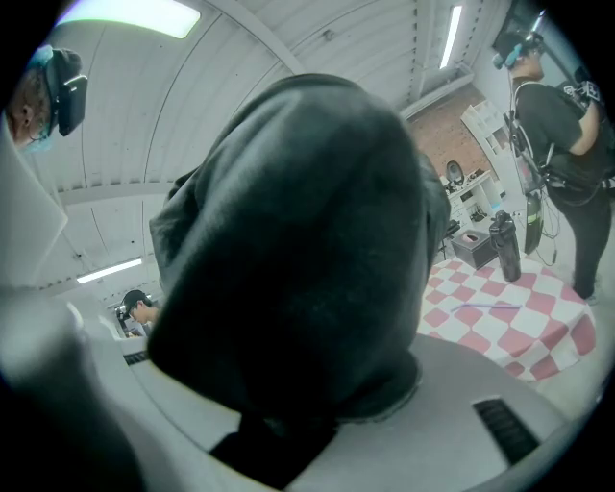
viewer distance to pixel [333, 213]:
3.6 inches
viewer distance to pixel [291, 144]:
3.3 inches
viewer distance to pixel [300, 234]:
3.7 inches
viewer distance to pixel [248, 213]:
3.6 inches
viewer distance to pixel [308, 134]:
3.3 inches
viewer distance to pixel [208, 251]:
3.7 inches
